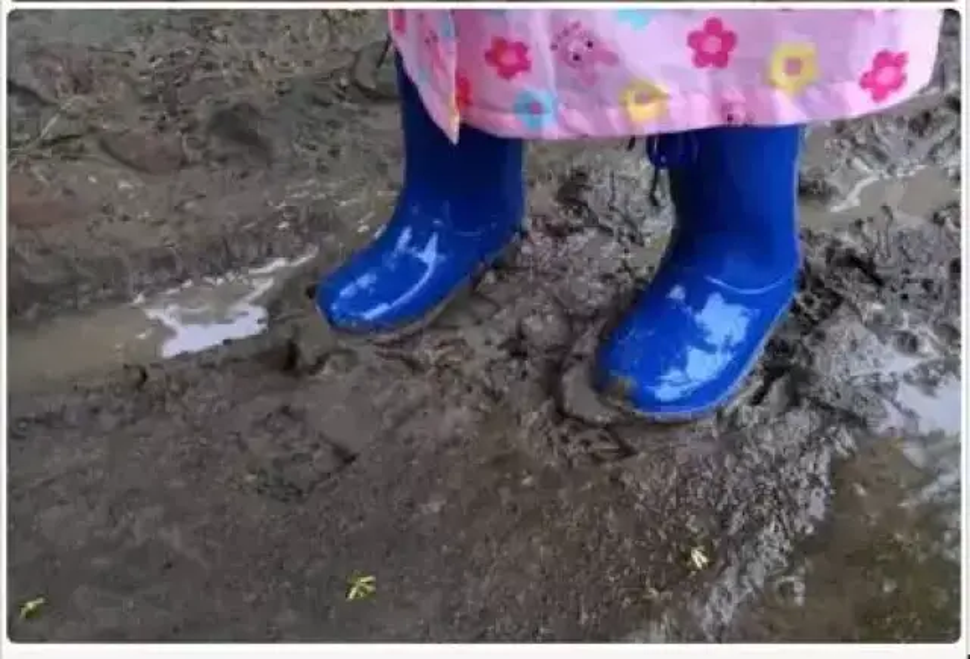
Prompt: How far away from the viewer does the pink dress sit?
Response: 1.30 metres

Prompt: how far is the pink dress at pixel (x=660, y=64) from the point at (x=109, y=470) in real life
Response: 0.41 metres

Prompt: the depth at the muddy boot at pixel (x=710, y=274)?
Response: 1.45 metres

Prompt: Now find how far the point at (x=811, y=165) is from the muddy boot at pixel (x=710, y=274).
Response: 0.25 metres

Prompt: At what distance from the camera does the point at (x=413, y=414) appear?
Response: 1.42 metres

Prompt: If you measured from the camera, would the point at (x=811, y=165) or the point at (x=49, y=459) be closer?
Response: the point at (x=49, y=459)

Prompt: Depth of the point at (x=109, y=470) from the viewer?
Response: 1.38 metres

